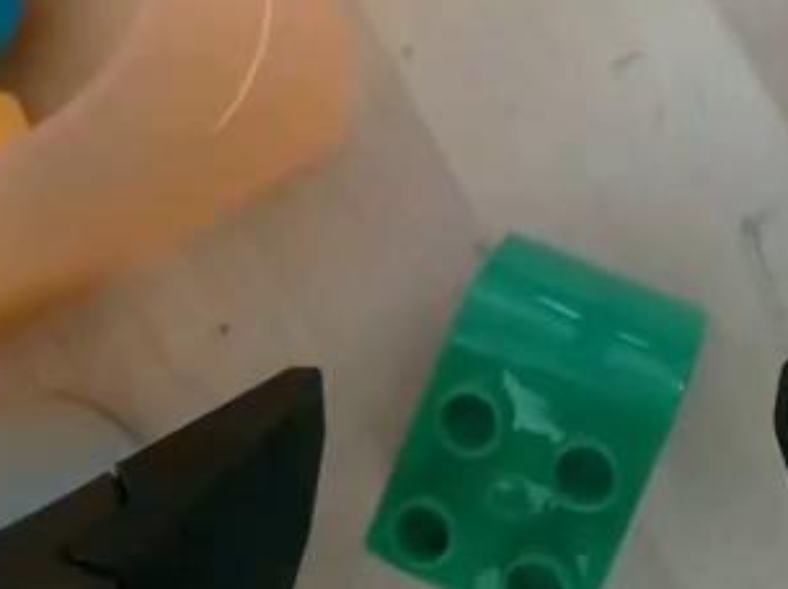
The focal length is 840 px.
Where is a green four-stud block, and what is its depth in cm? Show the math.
Pixel: (536, 445)
Opposite edges: (425, 394), (644, 485)
Span in the image = √((644 − 425)² + (485 − 394)²) = 237 px
Actual span ≈ 2.9 cm
Distance = focal length × actual span ÷ span in the image = 840 × 2.9 ÷ 237 = 10.3 cm
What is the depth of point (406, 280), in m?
0.12
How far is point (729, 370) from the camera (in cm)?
11.6
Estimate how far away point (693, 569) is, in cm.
11.7
